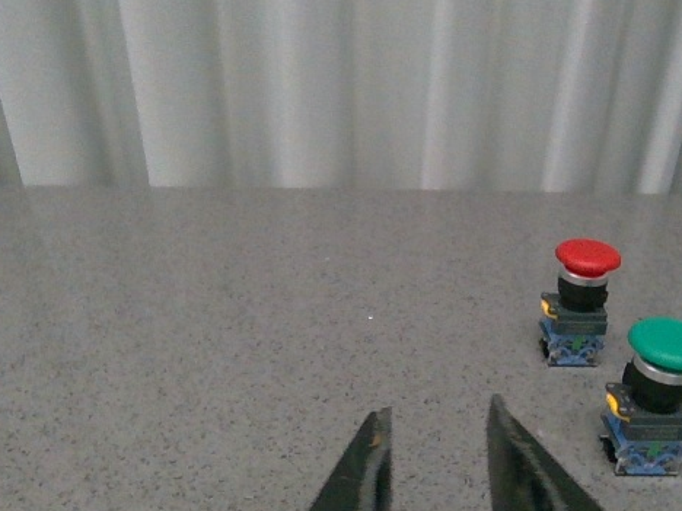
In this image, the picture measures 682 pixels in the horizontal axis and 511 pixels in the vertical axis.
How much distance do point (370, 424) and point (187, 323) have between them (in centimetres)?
36.1

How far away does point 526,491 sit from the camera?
0.242 feet

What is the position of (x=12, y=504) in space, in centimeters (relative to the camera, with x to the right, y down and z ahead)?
(-15.9, 12.1, 28.1)

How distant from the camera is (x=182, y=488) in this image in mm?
286

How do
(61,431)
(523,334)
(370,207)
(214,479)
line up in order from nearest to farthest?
1. (214,479)
2. (61,431)
3. (523,334)
4. (370,207)

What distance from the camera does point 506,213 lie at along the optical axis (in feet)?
2.03

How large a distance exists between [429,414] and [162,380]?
168 mm

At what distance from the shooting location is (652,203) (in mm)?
636

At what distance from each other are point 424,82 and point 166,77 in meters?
0.28

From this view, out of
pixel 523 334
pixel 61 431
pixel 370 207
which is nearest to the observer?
pixel 61 431

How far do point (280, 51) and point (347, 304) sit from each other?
1.071 feet

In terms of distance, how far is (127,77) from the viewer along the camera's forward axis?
2.223 ft

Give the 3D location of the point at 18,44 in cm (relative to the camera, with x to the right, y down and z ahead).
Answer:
(-34.5, -22.5, 66.0)

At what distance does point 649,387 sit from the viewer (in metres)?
0.26

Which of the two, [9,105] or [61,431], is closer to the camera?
[61,431]

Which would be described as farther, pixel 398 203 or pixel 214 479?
pixel 398 203

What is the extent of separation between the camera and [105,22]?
2.170 ft

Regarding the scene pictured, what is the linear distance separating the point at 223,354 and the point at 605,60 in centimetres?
51.4

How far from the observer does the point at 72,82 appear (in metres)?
0.69

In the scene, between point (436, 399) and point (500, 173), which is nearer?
point (436, 399)

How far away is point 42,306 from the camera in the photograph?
18.01 inches

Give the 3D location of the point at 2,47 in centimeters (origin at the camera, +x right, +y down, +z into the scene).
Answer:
(-36.1, -22.1, 65.8)

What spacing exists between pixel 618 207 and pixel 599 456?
1.335 feet
